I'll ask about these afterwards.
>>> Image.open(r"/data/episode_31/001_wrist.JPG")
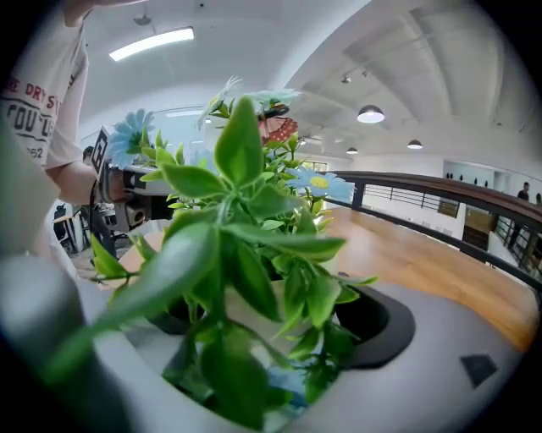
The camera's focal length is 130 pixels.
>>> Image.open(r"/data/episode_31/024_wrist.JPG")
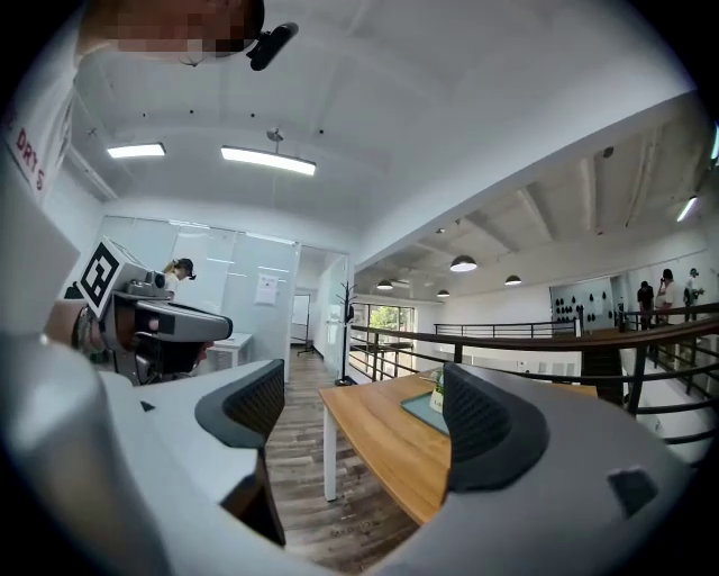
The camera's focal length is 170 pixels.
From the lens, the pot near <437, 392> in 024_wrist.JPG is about 0.56 meters away.
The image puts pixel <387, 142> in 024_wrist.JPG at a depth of 2.18 meters.
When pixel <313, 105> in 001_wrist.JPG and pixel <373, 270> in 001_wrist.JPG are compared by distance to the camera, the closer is pixel <373, 270> in 001_wrist.JPG.
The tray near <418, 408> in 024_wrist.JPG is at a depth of 0.57 meters.
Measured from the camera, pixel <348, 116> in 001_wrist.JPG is 3.73 meters away.
